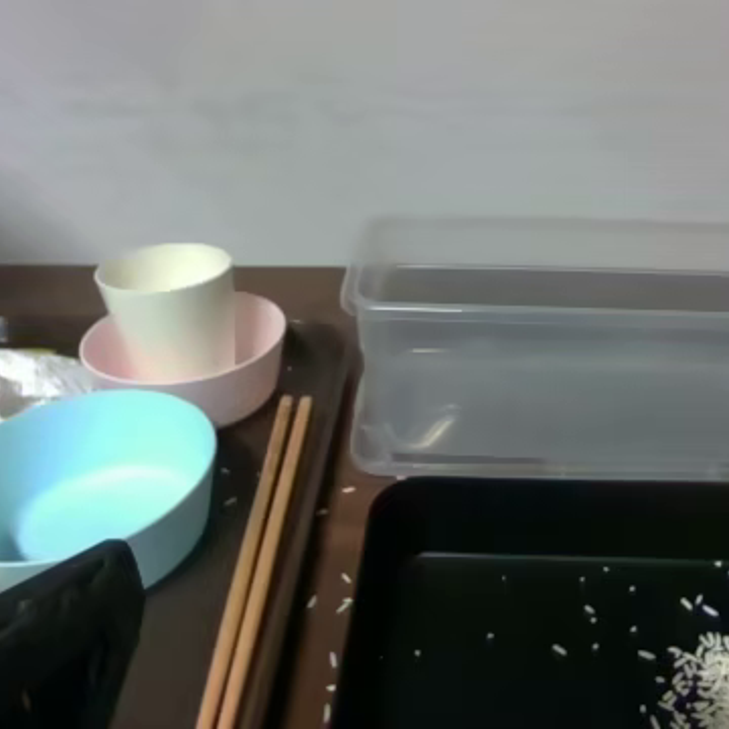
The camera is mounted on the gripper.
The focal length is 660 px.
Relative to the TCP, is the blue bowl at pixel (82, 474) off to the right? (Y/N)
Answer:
N.
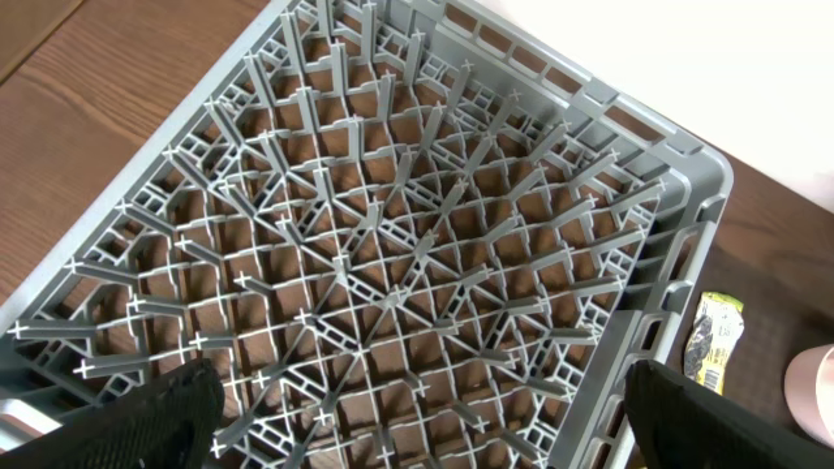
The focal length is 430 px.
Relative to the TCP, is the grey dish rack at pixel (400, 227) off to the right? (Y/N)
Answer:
N.
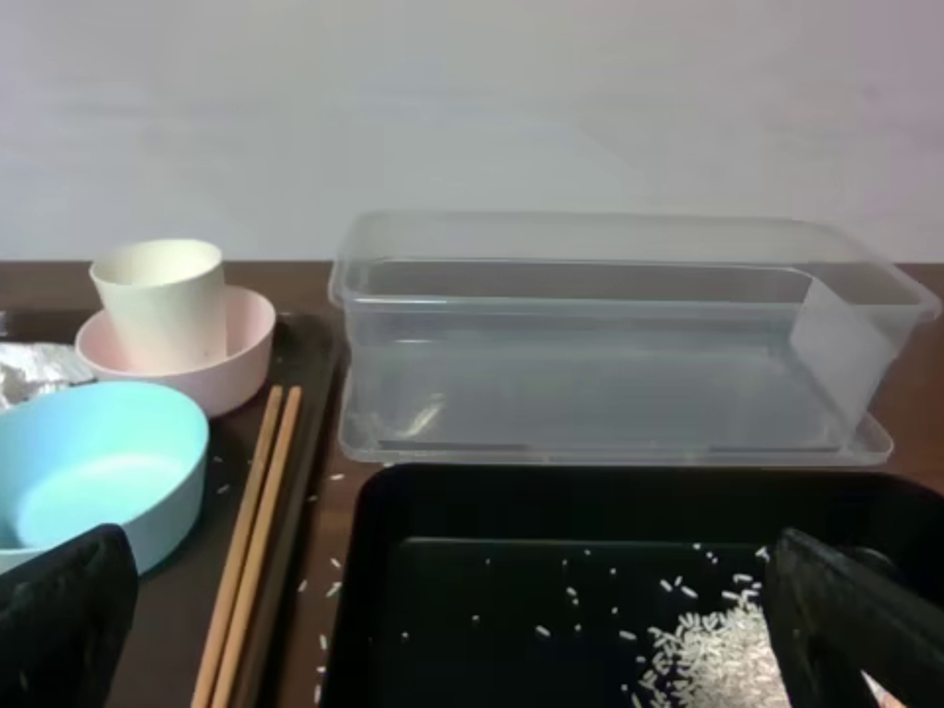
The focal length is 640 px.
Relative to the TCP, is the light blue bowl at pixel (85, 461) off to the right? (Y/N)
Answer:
N.
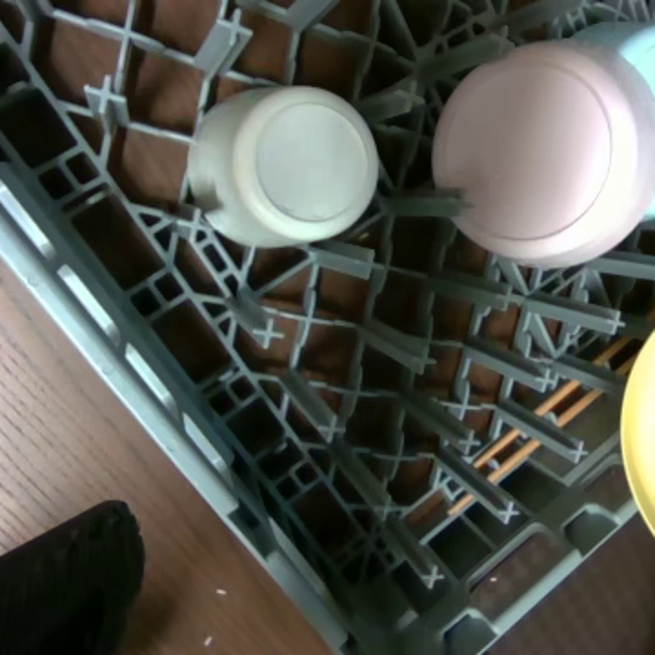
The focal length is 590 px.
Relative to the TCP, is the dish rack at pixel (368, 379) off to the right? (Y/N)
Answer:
N.
